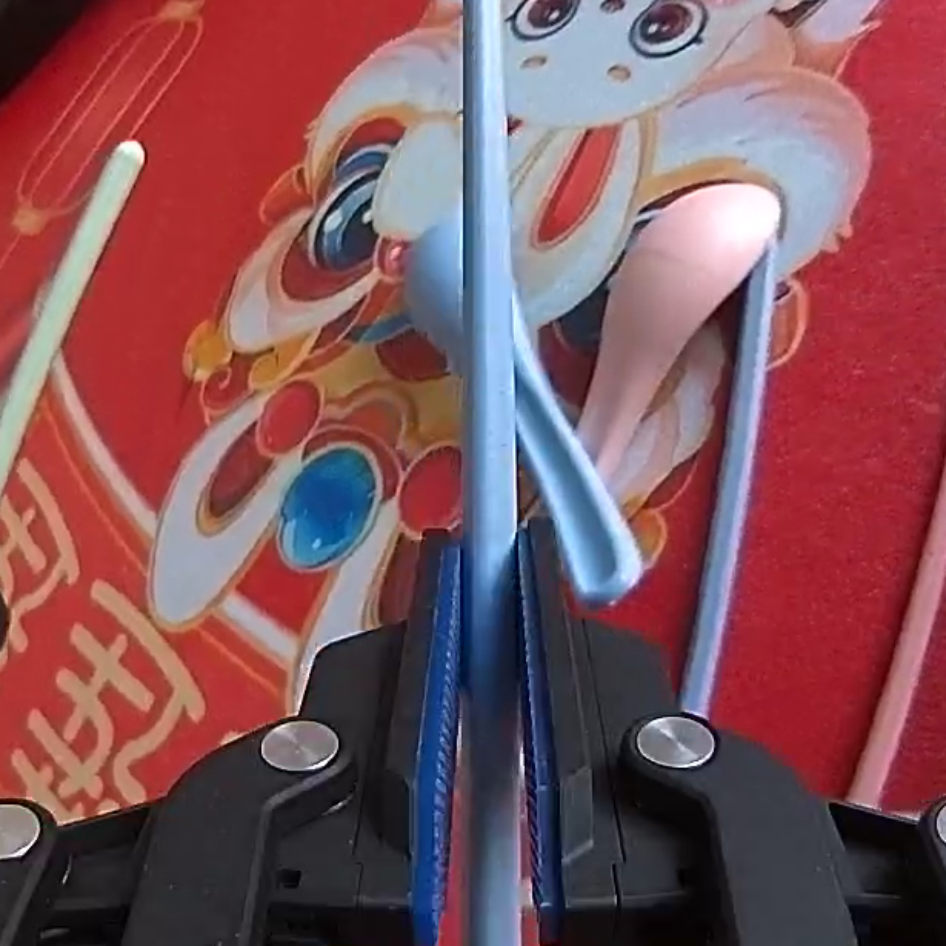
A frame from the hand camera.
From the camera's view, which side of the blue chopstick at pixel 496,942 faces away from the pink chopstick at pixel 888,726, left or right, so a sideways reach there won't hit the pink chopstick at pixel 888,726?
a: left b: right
a
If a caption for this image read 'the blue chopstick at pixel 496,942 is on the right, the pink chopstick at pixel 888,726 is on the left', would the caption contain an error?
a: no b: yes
b
